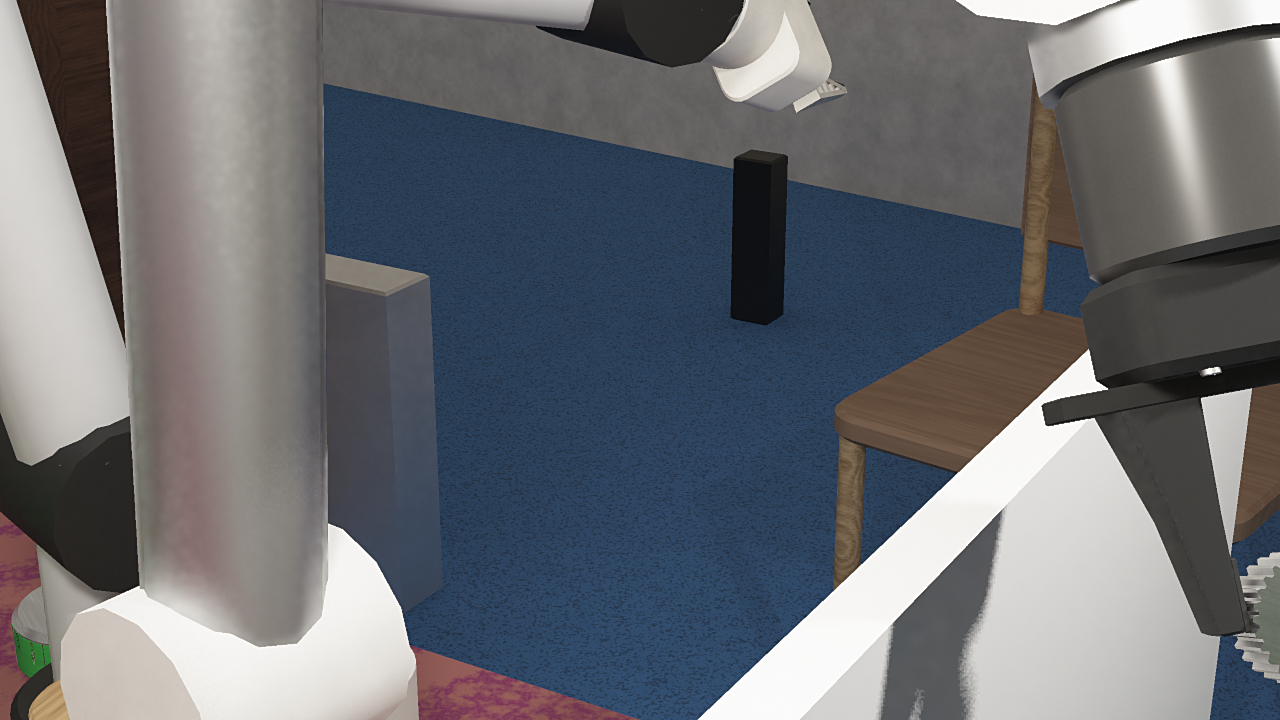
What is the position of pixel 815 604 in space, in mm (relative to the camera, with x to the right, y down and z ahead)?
(232, 323, 2493)

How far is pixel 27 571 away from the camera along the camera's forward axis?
3.962ft

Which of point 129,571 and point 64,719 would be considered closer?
point 64,719

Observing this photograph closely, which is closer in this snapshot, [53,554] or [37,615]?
[53,554]

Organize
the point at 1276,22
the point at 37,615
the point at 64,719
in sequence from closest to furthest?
the point at 1276,22 < the point at 64,719 < the point at 37,615

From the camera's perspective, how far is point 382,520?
7.948 feet

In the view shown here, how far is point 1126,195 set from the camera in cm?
45.4

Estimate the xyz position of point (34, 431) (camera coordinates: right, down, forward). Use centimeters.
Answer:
(-29.3, 3.5, 91.3)

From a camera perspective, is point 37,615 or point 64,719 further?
point 37,615

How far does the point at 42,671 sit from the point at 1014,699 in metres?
0.625

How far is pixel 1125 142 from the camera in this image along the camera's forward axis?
1.486 ft

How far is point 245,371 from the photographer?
0.684 meters

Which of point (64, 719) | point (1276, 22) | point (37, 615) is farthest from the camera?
point (37, 615)

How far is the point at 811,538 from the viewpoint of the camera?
8.768ft

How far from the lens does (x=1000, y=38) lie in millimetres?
3943

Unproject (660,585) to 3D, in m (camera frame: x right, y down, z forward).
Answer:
(0.028, 0.304, 2.542)

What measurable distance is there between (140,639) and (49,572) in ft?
0.858

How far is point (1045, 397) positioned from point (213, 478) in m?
0.303

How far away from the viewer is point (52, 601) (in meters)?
0.961

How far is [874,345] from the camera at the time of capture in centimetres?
338.7

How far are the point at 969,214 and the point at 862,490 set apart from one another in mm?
2262

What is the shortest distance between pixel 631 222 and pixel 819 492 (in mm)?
1391

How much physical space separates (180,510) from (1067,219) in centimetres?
158.8
